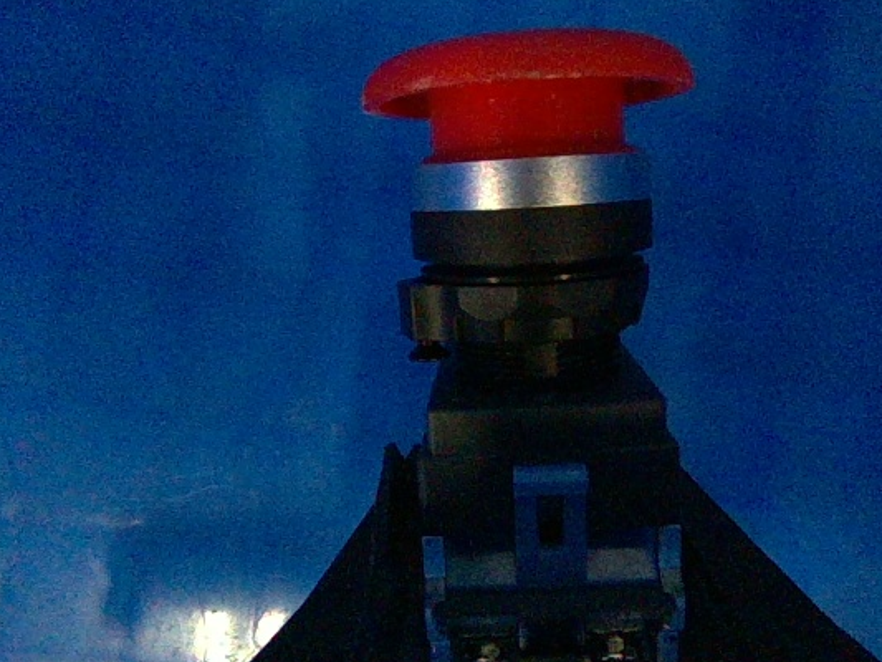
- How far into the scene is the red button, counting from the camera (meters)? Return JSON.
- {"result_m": 0.07}
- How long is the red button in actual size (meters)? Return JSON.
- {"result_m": 0.04}
